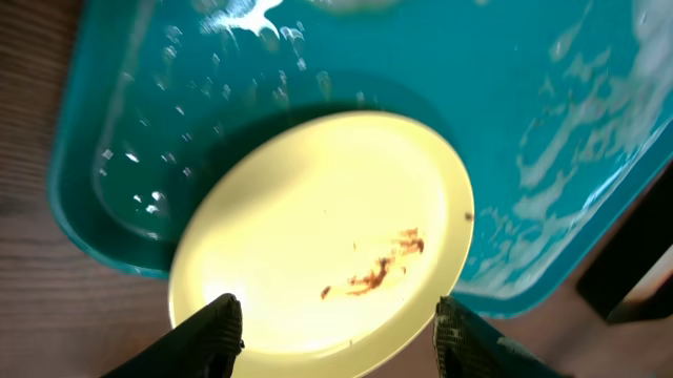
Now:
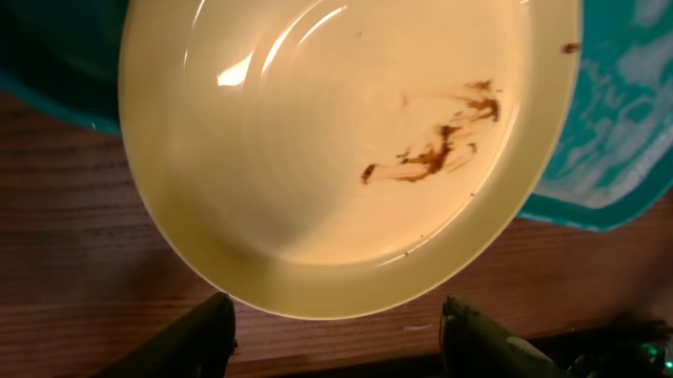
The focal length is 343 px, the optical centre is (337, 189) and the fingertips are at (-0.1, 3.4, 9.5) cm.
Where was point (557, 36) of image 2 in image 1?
[461, 205]
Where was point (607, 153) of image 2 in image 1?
[511, 261]
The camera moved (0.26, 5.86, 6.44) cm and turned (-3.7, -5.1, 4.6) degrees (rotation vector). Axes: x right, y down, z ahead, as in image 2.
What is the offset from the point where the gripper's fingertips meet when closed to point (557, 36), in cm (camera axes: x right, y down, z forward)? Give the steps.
Match in image 1: (461, 205)
Lens distortion: small
Corrected for the turn = (461, 205) rotated by (3.7, 5.1, -4.6) degrees = (497, 171)
Parallax in y = 171 - 36 = 135 px
Pixels from centre = 171 - 189 = -18 px
Depth = (focal length * move down - pixels from centre * move ahead) / parallax = (343 * 5.86 - (-18) * 6.44) / 135 = (2009.98 - (-115.92)) / 135 = 2125.9 / 135 = 15.7 cm
Right of the camera ~ 10.2 cm
Down from the camera ~ -7.2 cm
Offset = (right, down, depth) - fingertips = (10.2, -7.2, 15.7) - (-0.1, 3.4, 9.5) = (10.3, -10.6, 6.2) cm
Between the fingers? no
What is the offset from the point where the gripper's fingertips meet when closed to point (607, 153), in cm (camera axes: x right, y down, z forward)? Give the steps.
Match in image 1: (511, 261)
Lens distortion: small
Corrected for the turn = (511, 261) rotated by (3.7, 5.1, -4.6) degrees = (554, 225)
Parallax in y = 225 - 153 = 72 px
Pixels from centre = 225 - 189 = 36 px
Depth = (focal length * move down - pixels from centre * move ahead) / parallax = (343 * 5.86 - 36 * 6.44) / 72 = (2009.98 - 231.84) / 72 = 1778.14 / 72 = 24.7 cm
Right of the camera ~ 19.7 cm
Down from the camera ~ -2.6 cm
Offset = (right, down, depth) - fingertips = (19.7, -2.6, 24.7) - (-0.1, 3.4, 9.5) = (19.8, -6.0, 15.2) cm
Between the fingers? no
